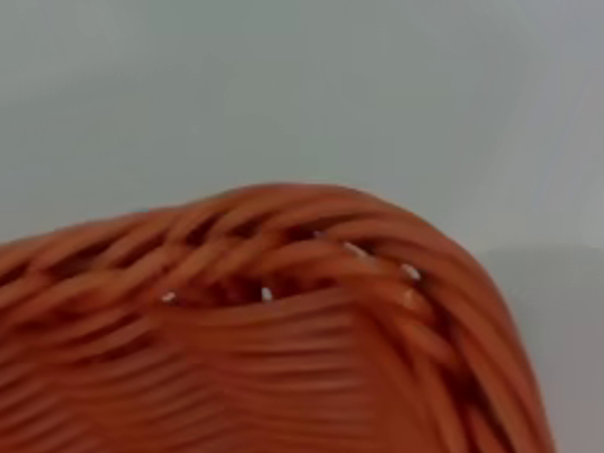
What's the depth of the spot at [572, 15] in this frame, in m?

Approximately 0.343 m.

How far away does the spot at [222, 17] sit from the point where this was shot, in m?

I'd say 0.355 m.

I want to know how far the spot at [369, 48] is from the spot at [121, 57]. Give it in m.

Roughly 0.062 m.

